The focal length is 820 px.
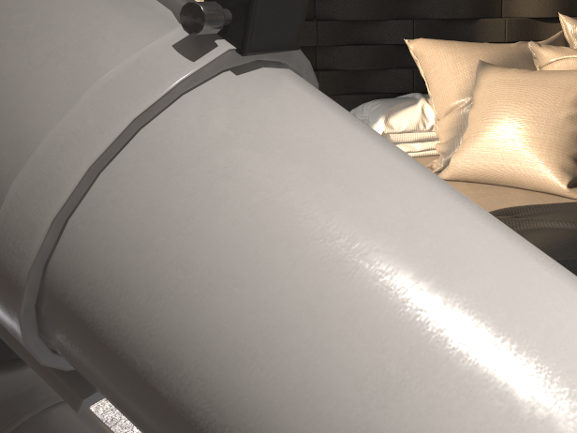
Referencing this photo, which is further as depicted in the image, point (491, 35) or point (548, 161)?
point (491, 35)

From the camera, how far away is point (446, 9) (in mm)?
3312

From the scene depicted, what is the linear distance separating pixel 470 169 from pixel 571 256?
73cm

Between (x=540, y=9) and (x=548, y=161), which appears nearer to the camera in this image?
(x=548, y=161)

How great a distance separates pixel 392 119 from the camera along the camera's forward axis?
2.97m

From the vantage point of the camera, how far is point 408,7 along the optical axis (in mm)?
3329

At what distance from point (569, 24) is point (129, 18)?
3.01 m

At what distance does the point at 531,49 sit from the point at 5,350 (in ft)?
8.91

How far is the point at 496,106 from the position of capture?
2.48 meters

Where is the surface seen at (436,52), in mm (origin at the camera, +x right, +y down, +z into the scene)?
(523, -580, 2866)

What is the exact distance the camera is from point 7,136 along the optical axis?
0.19 m

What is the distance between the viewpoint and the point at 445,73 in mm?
2822

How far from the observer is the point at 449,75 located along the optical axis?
9.22 ft

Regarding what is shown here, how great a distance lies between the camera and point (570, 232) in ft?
6.42

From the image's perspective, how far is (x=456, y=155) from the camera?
2.53 metres

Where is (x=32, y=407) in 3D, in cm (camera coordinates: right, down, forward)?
(-8, 6, 29)

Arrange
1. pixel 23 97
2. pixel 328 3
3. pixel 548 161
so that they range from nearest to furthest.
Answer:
1. pixel 23 97
2. pixel 548 161
3. pixel 328 3

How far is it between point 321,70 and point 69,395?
3.16m

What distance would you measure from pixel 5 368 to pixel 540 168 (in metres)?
2.23

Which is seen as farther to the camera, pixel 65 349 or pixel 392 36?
pixel 392 36

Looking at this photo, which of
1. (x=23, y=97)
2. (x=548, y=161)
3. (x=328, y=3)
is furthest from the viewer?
(x=328, y=3)

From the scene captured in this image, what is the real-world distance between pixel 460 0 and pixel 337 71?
585 millimetres

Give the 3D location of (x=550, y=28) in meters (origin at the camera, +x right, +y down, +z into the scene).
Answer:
(1.12, -0.81, 3.42)
